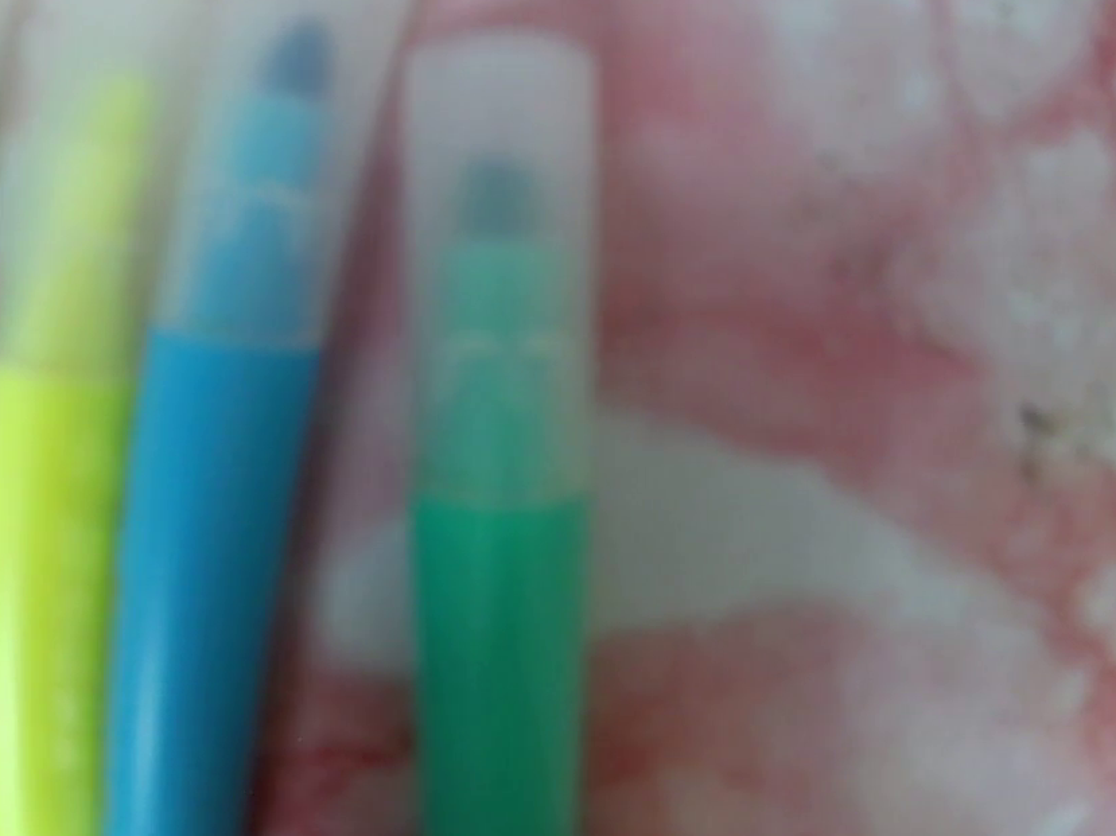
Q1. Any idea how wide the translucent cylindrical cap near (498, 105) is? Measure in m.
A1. about 0.015 m

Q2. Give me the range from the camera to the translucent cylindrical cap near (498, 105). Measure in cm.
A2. about 7.0 cm

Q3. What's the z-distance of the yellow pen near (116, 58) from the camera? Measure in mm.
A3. about 73 mm

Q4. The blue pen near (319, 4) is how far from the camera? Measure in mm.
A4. about 69 mm

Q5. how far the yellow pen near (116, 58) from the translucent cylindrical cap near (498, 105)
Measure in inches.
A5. about 1.5 in

